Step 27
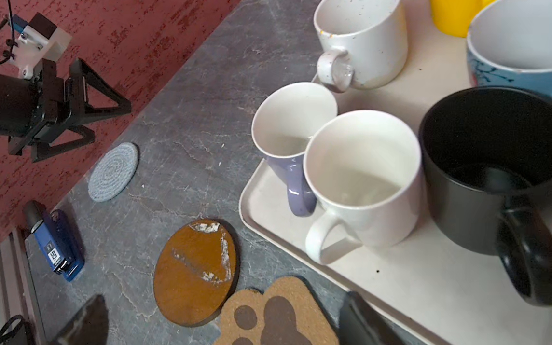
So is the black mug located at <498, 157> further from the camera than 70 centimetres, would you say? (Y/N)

N

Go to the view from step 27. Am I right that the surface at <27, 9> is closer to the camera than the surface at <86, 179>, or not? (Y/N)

Y

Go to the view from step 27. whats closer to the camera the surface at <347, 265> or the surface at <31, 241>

surface at <347, 265>

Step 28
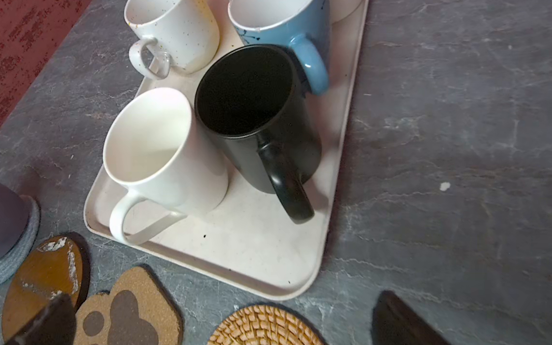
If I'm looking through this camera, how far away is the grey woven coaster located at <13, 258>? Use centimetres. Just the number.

36.3

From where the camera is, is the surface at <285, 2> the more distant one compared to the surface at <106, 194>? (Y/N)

N

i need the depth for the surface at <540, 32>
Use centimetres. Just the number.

29.6

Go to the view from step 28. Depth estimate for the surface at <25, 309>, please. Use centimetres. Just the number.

32.1

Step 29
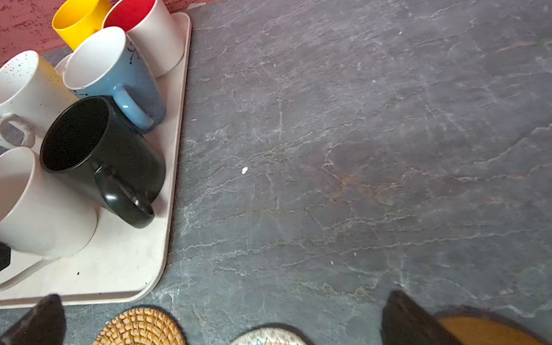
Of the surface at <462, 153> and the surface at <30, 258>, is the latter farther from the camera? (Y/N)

Y

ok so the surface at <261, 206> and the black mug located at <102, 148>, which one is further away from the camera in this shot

surface at <261, 206>

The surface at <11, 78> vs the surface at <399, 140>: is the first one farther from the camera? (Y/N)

Y

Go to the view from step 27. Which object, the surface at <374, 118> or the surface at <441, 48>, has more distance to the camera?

surface at <441, 48>

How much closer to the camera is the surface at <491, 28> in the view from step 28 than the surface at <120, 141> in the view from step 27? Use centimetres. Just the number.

26.3

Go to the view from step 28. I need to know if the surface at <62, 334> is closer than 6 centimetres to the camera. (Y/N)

N

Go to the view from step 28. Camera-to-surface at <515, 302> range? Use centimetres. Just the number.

23.5

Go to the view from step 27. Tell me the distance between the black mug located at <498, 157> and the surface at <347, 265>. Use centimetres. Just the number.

15.3

